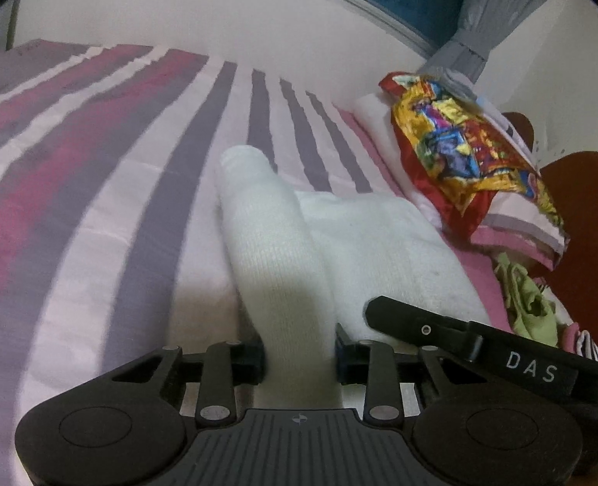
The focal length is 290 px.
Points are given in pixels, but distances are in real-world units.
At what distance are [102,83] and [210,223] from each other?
0.465 metres

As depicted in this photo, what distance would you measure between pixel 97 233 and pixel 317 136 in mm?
520

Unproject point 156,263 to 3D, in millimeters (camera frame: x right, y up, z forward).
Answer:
(-120, -15, 222)

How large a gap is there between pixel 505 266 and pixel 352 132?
0.550 metres

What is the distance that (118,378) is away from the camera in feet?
0.222

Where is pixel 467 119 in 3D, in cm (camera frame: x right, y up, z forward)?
(39.0, 29.5, 55.0)

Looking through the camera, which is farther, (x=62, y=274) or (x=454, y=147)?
(x=454, y=147)

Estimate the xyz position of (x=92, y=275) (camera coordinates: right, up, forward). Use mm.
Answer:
(-162, -23, 184)

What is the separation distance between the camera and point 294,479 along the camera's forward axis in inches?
1.54

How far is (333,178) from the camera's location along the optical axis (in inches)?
19.45

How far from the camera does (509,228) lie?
0.494 metres

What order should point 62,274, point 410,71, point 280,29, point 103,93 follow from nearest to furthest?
point 62,274, point 103,93, point 280,29, point 410,71

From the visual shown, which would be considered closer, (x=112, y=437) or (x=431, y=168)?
(x=112, y=437)

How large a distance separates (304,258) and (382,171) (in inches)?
22.47

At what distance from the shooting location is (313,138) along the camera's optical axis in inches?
23.60

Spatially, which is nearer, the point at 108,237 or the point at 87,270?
the point at 87,270

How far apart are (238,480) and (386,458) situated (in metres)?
0.029

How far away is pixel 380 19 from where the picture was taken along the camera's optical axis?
81.8 centimetres

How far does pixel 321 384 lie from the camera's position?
0.400 feet

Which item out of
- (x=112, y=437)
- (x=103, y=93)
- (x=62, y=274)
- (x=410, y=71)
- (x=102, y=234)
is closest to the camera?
(x=112, y=437)

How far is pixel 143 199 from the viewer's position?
0.265 m

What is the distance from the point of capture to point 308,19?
2.552 feet

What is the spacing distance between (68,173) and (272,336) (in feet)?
0.961
